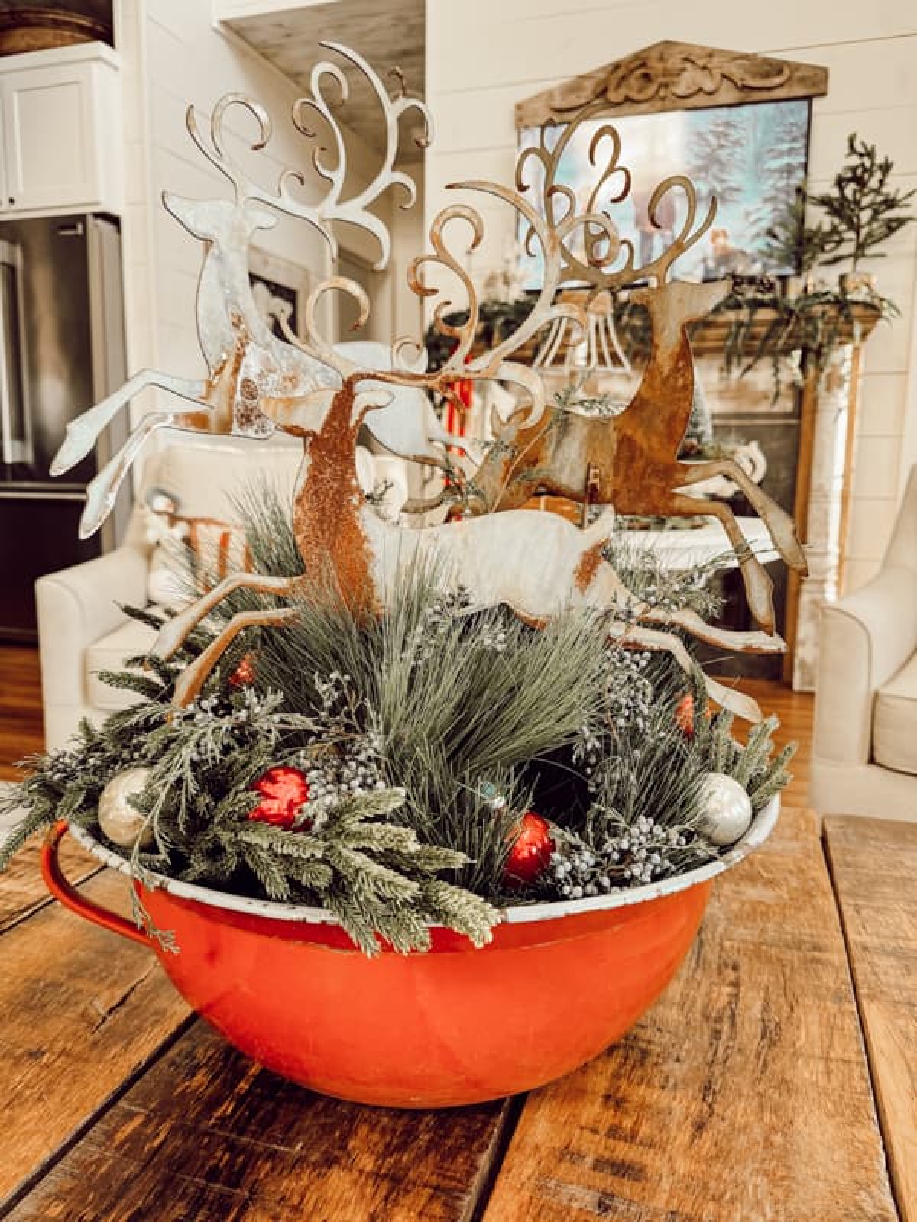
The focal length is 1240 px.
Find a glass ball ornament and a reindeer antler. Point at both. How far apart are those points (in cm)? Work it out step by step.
Glass ball ornament: at (723, 808), depth ≈ 77.2 cm
Reindeer antler: at (540, 309), depth ≈ 86.0 cm
Offset in the image plane ≈ 34.9 cm
Depth offset = 86.0 - 77.2 = 8.8 cm
Straight-line distance = sqrt(offset in the image plane^2 + depth offset^2) = sqrt(34.9^2 + 8.8^2) = 36.0 cm
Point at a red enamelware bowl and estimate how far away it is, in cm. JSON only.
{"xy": [416, 995], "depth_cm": 70.8}
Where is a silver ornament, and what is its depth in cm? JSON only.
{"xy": [124, 811], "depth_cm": 74.4}
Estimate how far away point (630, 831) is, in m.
0.737
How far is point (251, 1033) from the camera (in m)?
0.751
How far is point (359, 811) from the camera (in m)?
0.690
